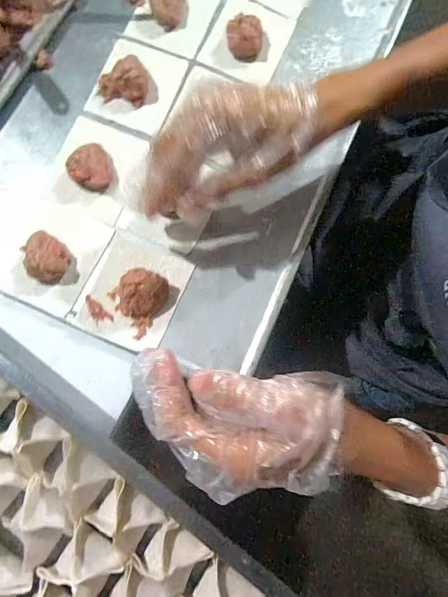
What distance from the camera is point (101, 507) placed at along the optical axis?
0.261 m

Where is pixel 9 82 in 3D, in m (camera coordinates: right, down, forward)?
(-0.196, -0.197, 0.330)

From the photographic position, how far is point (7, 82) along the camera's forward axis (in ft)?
1.082

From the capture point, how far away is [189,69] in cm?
34.9

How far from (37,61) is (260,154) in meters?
0.262

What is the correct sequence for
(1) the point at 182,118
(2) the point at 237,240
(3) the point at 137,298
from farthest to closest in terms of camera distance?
(2) the point at 237,240 > (3) the point at 137,298 > (1) the point at 182,118

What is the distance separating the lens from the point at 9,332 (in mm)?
296

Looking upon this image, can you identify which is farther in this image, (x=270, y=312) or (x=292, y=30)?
(x=292, y=30)

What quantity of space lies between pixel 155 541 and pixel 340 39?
47.1cm

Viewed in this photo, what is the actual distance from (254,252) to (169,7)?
0.254 meters

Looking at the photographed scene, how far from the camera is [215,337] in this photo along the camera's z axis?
29.9 cm

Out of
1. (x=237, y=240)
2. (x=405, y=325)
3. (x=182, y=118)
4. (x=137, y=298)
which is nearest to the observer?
(x=182, y=118)

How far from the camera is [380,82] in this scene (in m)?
0.238

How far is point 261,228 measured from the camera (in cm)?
32.0

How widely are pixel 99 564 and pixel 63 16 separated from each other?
0.470 m

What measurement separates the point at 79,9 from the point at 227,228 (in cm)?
26.6

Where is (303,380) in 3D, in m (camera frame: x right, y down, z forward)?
(0.041, 0.042, 0.186)

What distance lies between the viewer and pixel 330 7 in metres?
0.368

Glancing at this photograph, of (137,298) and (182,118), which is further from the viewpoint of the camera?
(137,298)

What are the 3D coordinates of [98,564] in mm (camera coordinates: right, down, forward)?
(-85, 179, 245)

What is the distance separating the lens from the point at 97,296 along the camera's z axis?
11.86 inches

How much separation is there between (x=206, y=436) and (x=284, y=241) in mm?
187

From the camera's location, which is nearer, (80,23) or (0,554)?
(0,554)
